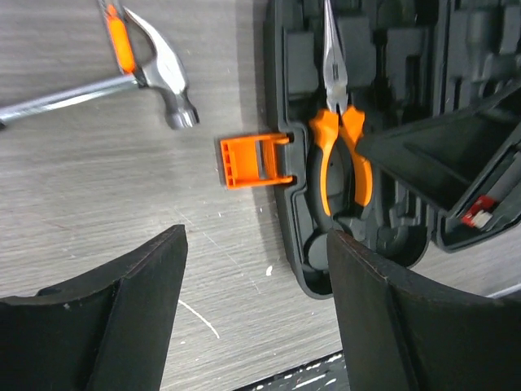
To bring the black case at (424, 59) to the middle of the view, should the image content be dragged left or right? left
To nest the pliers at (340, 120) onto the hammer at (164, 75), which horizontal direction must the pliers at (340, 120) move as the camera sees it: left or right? left
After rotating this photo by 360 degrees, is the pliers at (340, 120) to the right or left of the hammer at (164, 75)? right
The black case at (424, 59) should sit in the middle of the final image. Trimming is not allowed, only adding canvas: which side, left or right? right
